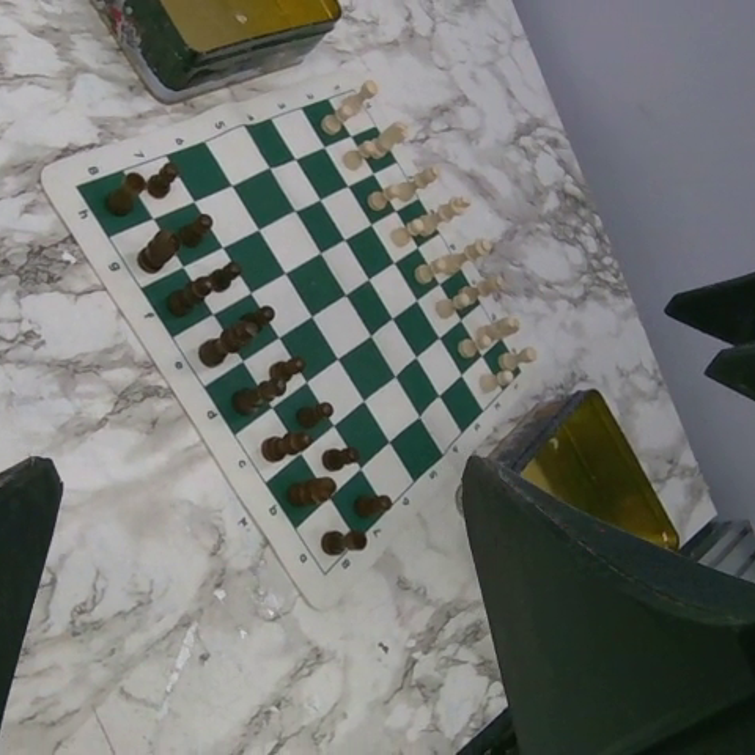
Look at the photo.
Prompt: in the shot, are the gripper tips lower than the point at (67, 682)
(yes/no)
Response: no

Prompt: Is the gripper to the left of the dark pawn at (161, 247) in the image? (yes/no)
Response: no

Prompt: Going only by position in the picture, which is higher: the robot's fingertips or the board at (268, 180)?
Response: the board at (268, 180)

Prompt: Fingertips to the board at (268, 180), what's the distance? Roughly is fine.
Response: 40 cm

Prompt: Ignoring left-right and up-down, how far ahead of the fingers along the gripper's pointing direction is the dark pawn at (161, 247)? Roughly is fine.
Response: 25 cm

